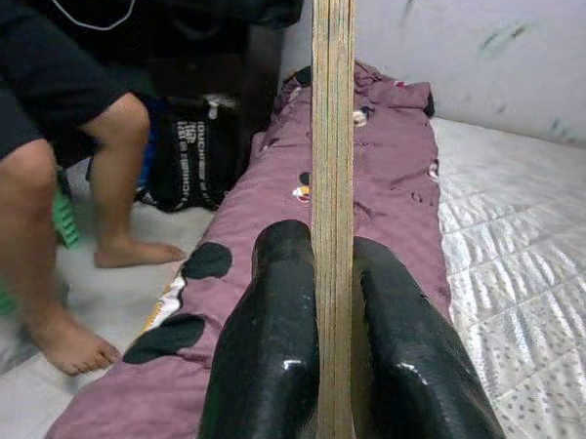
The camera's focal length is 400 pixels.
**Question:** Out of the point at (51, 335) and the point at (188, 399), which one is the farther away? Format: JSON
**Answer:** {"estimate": "point at (51, 335)"}

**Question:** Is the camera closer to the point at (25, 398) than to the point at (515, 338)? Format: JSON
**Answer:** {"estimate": false}

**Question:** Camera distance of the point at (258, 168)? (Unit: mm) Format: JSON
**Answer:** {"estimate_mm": 882}

